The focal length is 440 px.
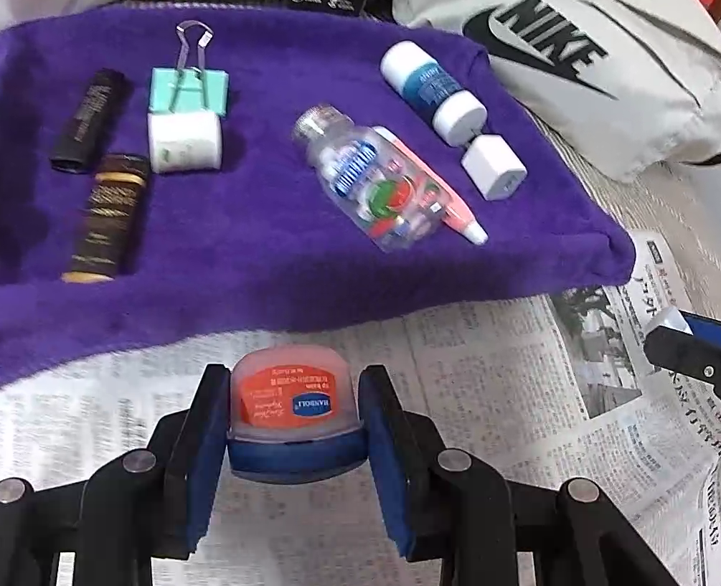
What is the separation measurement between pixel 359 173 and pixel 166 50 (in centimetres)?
15.4

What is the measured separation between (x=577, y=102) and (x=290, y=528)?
370 millimetres

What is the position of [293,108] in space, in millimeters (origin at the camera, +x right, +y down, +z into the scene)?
(-38, -110, 245)

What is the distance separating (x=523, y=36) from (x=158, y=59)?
286mm

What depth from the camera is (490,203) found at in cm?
26.0

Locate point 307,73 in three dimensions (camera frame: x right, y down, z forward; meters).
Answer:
(-0.032, -0.148, 0.269)

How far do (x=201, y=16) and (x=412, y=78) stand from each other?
0.144m

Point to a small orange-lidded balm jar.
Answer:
(289, 399)

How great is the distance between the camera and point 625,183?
1.203 ft

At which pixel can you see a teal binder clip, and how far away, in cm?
[189,87], 20.8 cm

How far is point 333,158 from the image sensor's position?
0.654ft

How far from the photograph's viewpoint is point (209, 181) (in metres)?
0.198

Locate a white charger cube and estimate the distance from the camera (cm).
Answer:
(493, 168), 24.4 cm

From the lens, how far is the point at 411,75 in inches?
10.44

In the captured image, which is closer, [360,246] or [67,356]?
[67,356]

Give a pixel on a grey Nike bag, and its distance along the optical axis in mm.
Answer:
(575, 55), 296 mm

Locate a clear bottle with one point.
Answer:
(370,181)

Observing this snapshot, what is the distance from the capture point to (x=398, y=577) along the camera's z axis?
0.140 metres

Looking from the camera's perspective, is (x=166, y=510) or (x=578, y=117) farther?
(x=578, y=117)

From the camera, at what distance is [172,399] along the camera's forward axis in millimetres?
148

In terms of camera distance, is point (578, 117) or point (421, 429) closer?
point (421, 429)

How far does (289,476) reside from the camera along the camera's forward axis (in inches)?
3.98

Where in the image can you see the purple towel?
(230, 263)
